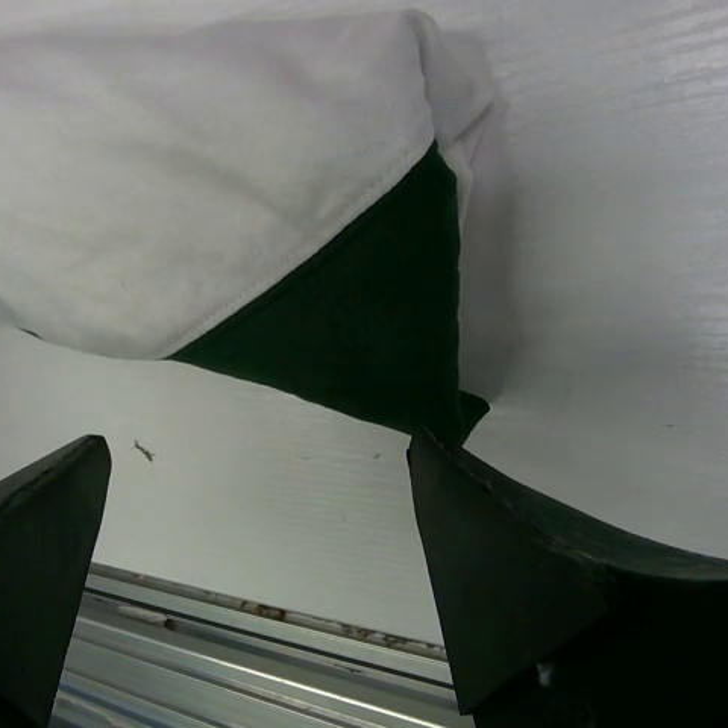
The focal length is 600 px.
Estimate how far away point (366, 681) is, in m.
0.250
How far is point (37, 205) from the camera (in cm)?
19.1
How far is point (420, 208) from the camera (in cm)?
15.0
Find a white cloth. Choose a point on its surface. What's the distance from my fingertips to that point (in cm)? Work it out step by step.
Where the fingertips would meet: at (257, 446), depth ≈ 14.9 cm
White cloth: at (102, 190), depth ≈ 17.8 cm
Forward = object depth − fingertip depth = 17.8 − 14.9 = 2.9 cm
Right of the fingertips ≈ -4.8 cm
Down from the fingertips ≈ -7.2 cm
Total distance = √(forward² + right² + down²) = √(2.9² + (-4.8)² + (-7.2)²) = 9.1 cm
